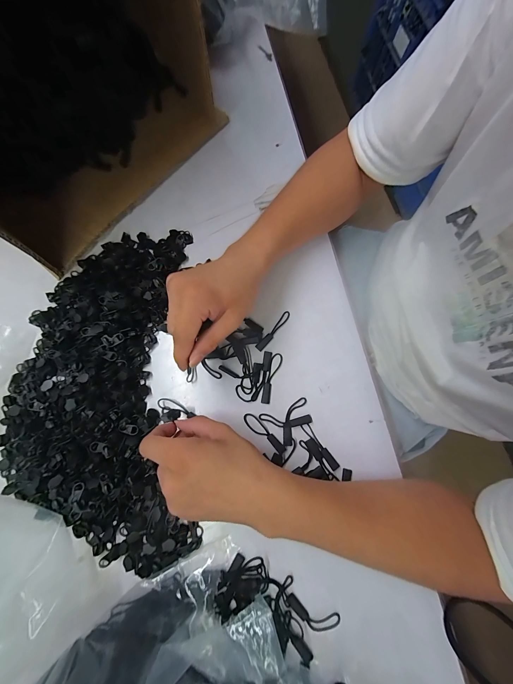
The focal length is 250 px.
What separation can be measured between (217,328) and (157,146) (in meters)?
0.327

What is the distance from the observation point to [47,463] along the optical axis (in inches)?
10.63

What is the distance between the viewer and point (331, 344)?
1.020ft

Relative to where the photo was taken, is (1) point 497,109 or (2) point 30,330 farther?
(2) point 30,330

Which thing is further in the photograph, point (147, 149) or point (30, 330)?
point (147, 149)

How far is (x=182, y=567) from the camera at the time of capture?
0.834 ft

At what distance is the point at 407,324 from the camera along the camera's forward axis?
0.346 metres

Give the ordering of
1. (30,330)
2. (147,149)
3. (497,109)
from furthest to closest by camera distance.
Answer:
(147,149) → (30,330) → (497,109)

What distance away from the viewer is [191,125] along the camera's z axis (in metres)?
0.383

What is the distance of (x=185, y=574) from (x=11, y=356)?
315 mm

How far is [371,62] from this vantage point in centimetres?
118.2

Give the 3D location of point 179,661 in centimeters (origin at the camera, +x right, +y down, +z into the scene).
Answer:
(-5.9, 24.5, 19.4)

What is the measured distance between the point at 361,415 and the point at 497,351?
142 millimetres

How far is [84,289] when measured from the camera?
1.034 ft

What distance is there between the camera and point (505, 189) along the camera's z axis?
0.201 metres

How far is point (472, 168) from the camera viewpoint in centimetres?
22.0

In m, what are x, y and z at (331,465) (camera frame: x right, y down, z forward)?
(0.082, 0.136, 0.279)

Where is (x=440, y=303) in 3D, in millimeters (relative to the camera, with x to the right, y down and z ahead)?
(223, -47, 305)

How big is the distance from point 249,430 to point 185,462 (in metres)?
0.105

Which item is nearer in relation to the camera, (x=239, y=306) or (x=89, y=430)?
(x=239, y=306)

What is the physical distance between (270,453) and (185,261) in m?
0.261

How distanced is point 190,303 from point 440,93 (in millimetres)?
267

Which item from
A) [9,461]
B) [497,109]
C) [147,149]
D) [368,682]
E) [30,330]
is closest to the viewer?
[497,109]
